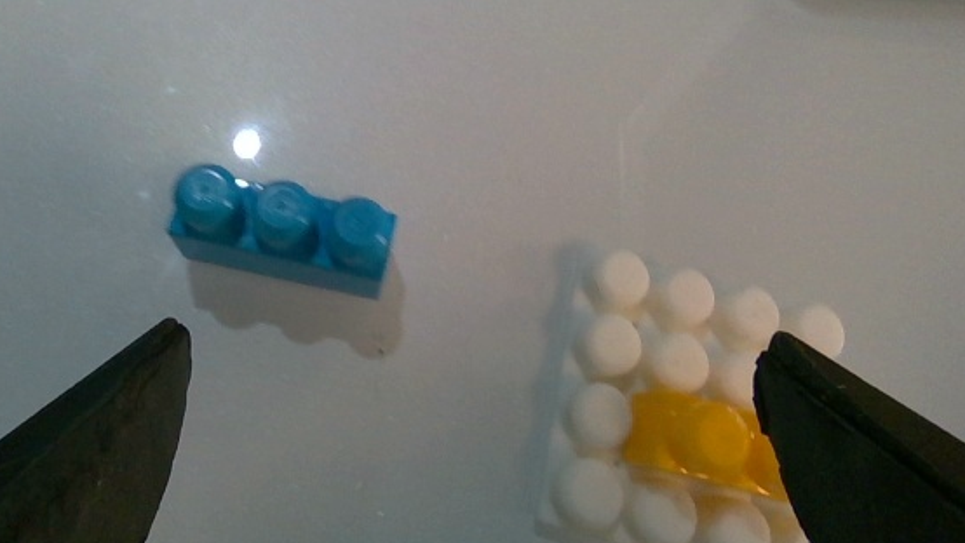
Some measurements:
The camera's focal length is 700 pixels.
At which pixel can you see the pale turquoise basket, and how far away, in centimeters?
I can't spot any pale turquoise basket.
Point to the yellow block, then give the depth in centimeters.
x=688, y=437, 26.7 centimetres
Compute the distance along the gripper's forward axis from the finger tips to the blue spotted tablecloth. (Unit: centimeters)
I don't see a blue spotted tablecloth.
